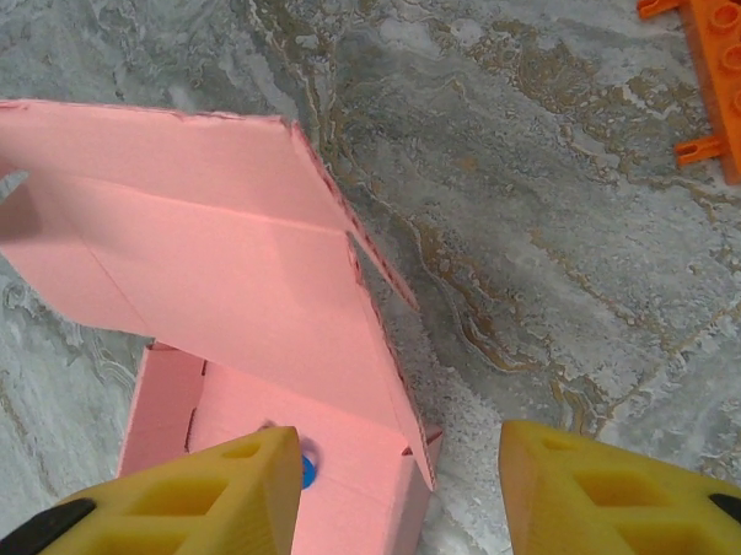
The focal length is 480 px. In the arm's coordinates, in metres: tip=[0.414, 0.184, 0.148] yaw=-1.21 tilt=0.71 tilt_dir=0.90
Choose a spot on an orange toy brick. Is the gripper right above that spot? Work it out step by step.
Orange toy brick: at (733, 9)
Spot straight below the gripper: (517, 383)
Error right in the image ≈ 0.089 m
Error up in the image ≈ 0.133 m
Image right, in the arm's axes = (cos(yaw), sin(yaw)) = (cos(-1.21), sin(-1.21)) = (0.353, -0.936)
Image up, in the arm's axes = (-sin(yaw), cos(yaw)) = (0.936, 0.353)
Move = error right · image right + error up · image up = 0.089 · (0.353, -0.936) + 0.133 · (0.936, 0.353) = (0.156, -0.036) m
Target = tip + move = (0.414, 0.184) + (0.156, -0.036) = (0.570, 0.148) m
Length of the move = √(0.156² + (-0.036)²) = 0.160 m
Lined up (within 0.02 m)? 0.160 ≥ 0.02, so no
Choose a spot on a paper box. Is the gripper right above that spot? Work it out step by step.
Paper box: at (198, 232)
Spot straight below the gripper: (517, 383)
Error right in the image ≈ -0.077 m
Error up in the image ≈ 0.055 m
Image right, in the arm's axes = (cos(yaw), sin(yaw)) = (cos(-1.21), sin(-1.21)) = (0.353, -0.936)
Image up, in the arm's axes = (-sin(yaw), cos(yaw)) = (0.936, 0.353)
Move = error right · image right + error up · image up = -0.077 · (0.353, -0.936) + 0.055 · (0.936, 0.353) = (0.024, 0.091) m
Target = tip + move = (0.414, 0.184) + (0.024, 0.091) = (0.438, 0.275) m
Length of the move = √(0.024² + 0.091²) = 0.094 m
Lined up (within 0.02 m)? 0.094 ≥ 0.02, so no
